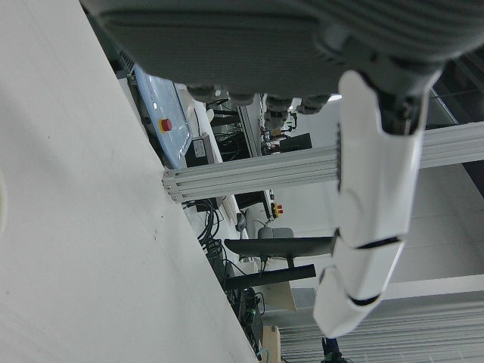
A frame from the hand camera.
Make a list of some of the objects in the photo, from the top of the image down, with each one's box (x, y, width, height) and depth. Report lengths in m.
blue panel: [134, 65, 58, 104]; 0.850 m
red emergency stop button: [159, 119, 13, 14]; 0.821 m
aluminum profile beam: [163, 123, 321, 80]; 0.566 m

